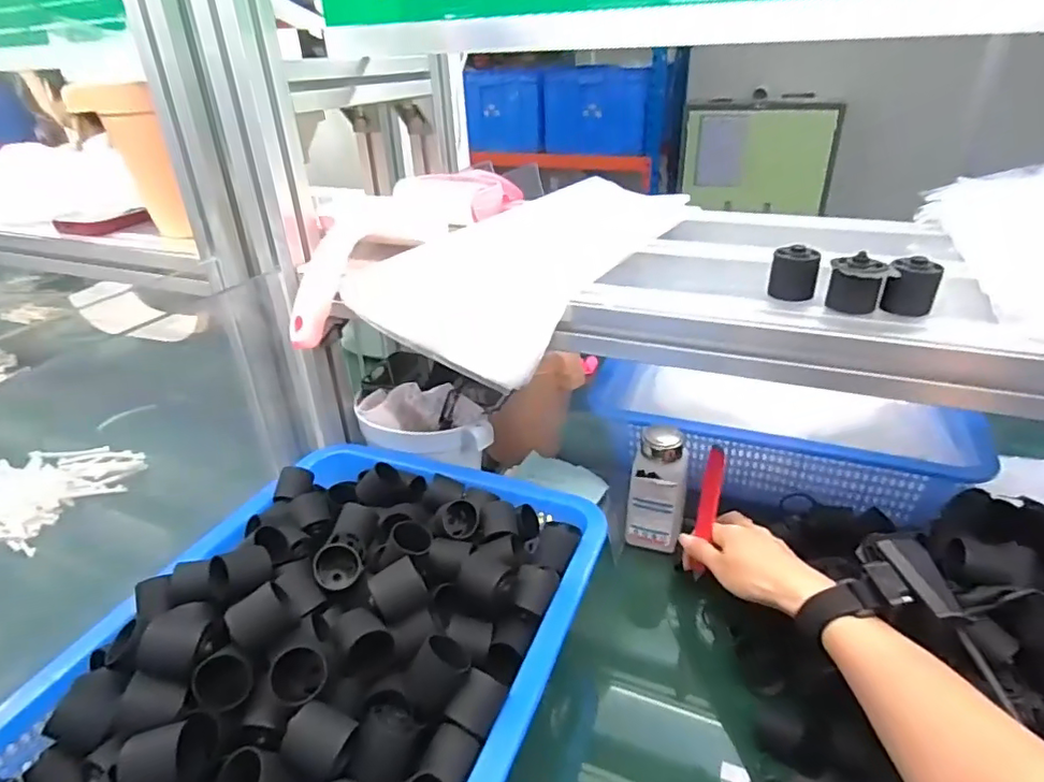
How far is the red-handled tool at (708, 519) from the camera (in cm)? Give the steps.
Edge pixels: (720, 446), (694, 574)
Actual span across the line of sight: about 11.6 cm
Apparent span = sqrt((720 - 694)^2 + (574 - 446)^2) = 131 px
Focal length: about 600 px
Depth = focal length * actual span / apparent span = 600 * 11.6 / 131 = 53.1 cm
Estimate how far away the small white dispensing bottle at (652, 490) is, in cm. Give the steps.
Edge pixels: (668, 427), (649, 550)
Actual span across the line of sight: about 12.8 cm
Apparent span = sqrt((668 - 649)^2 + (550 - 427)^2) = 124 px
Depth = focal length * actual span / apparent span = 600 * 12.8 / 124 = 61.9 cm
